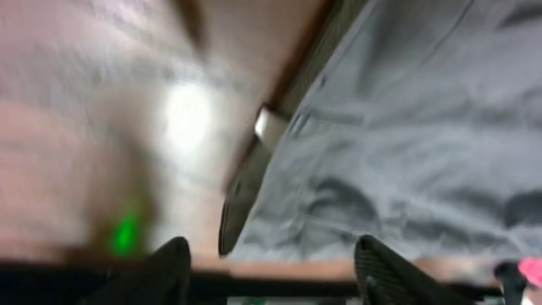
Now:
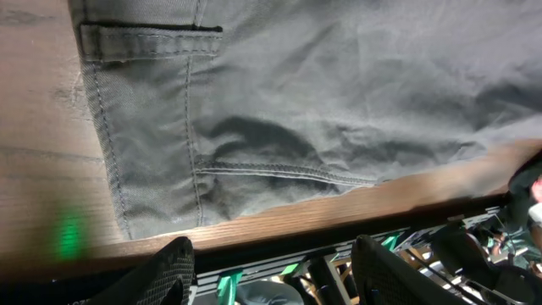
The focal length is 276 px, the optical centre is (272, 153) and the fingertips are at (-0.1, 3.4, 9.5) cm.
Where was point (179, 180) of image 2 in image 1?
[285, 220]
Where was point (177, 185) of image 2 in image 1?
[283, 224]
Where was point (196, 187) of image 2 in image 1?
[290, 228]
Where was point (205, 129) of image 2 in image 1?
[315, 183]
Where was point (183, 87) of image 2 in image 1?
[318, 152]
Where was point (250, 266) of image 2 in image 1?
[271, 299]
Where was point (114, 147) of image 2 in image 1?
[263, 190]
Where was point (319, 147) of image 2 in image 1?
[382, 213]
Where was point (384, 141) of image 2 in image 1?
[433, 221]
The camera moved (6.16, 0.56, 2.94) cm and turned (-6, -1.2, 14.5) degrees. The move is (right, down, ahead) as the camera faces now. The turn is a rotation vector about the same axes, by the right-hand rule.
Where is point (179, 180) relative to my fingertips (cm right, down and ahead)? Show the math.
Match in image 1: (285, 220)
Lens distortion: small
Corrected for the turn = (285, 220) rotated by (6, 1.2, -14.5) degrees = (303, 184)
Disparity in x = 303 - 179 = 124 px
Pixels from centre = 303 - 272 = 31 px
Depth = (focal length × move right - pixels from centre × move ahead) / disparity = (276 × 6.16 - 31 × 2.94) / 124 = (1700.16 - 91.14) / 124 = 1609.02 / 124 = 13.0 cm
Right of the camera = (x - centre x) × depth / focal length = (179 - 272) × 13.0 / 276 = -4.4 cm
Down from the camera = (y - centre y) × depth / focal length = (180 - 153) × 13.0 / 276 = 1.3 cm
Offset = (right, down, depth) - fingertips = (-4.4, 1.3, 13.0) - (-0.1, 3.4, 9.5) = (-4.3, -2.1, 3.5) cm
Between the fingers? no
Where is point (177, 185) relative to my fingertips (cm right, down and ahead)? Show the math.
Match in image 1: (283, 224)
Lens distortion: small
Corrected for the turn = (283, 224) rotated by (6, 1.2, -14.5) degrees = (302, 189)
Disparity in x = 302 - 177 = 125 px
Pixels from centre = 302 - 272 = 30 px
Depth = (focal length × move right - pixels from centre × move ahead) / disparity = (276 × 6.16 - 30 × 2.94) / 125 = (1700.16 - 88.2) / 125 = 1611.96 / 125 = 12.9 cm
Right of the camera = (x - centre x) × depth / focal length = (177 - 272) × 12.9 / 276 = -4.4 cm
Down from the camera = (y - centre y) × depth / focal length = (185 - 153) × 12.9 / 276 = 1.5 cm
Offset = (right, down, depth) - fingertips = (-4.4, 1.5, 12.9) - (-0.1, 3.4, 9.5) = (-4.3, -1.9, 3.4) cm
Between the fingers? no
